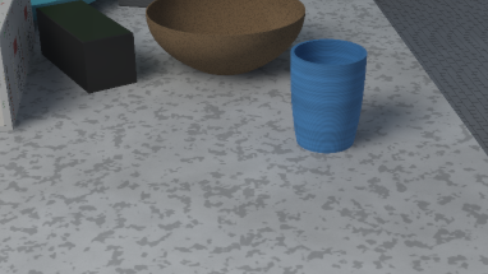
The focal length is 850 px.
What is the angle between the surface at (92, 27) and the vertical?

around 90 deg

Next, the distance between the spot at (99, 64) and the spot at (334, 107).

around 205 millimeters

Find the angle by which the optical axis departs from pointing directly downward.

around 64 deg

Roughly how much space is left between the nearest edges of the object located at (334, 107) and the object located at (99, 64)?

around 153 millimeters

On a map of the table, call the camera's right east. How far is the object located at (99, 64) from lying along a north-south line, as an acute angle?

around 32 deg

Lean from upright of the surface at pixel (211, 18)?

around 40 deg

